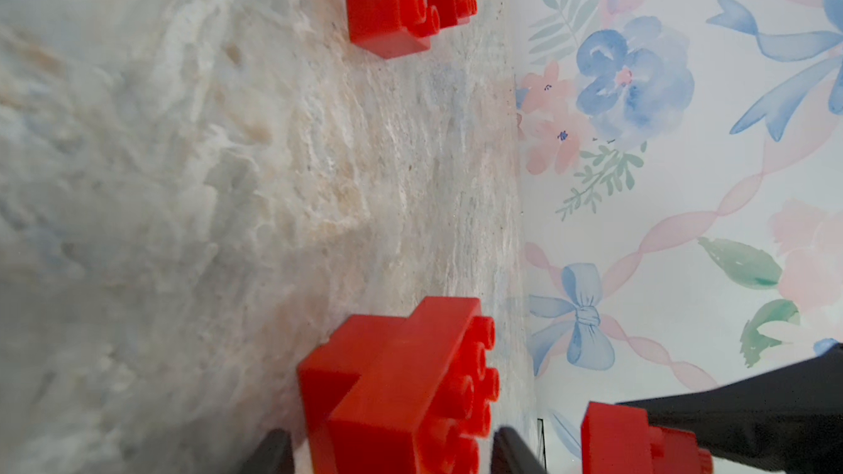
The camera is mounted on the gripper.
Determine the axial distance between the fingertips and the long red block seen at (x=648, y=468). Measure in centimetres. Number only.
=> 2.7
